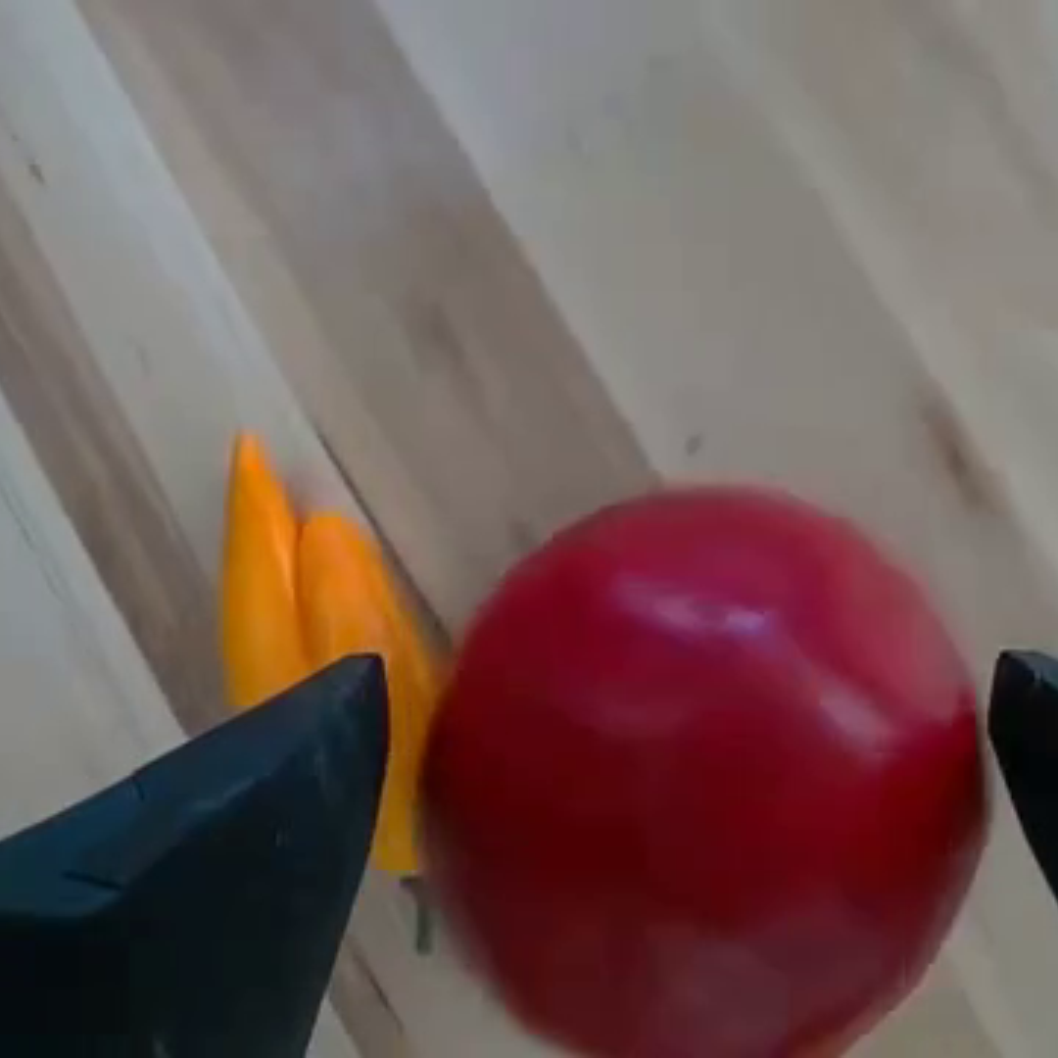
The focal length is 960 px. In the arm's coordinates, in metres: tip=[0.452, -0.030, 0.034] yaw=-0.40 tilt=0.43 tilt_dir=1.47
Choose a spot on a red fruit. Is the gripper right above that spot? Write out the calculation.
Red fruit: pixel (706, 771)
Where the gripper would land: (710, 694)
Error right in the image: about 0.001 m
Error up in the image: about -0.005 m
Image right, in the arm's axes = (cos(yaw), sin(yaw)) = (cos(-0.40), sin(-0.40)) = (0.921, -0.389)
Image up, in the arm's axes = (-sin(yaw), cos(yaw)) = (0.389, 0.921)
Move = error right * image right + error up * image up = 0.001 * (0.921, -0.389) + (-0.005) * (0.389, 0.921) = (-0.001, -0.005) m
Goal = tip + move = (0.452, -0.030) + (-0.001, -0.005) = (0.451, -0.035) m
Length of the move = sqrt((-0.001)^2 + (-0.005)^2) = 0.005 m
Lined up (within 0.02 m)? 0.005 < 0.02, so yes
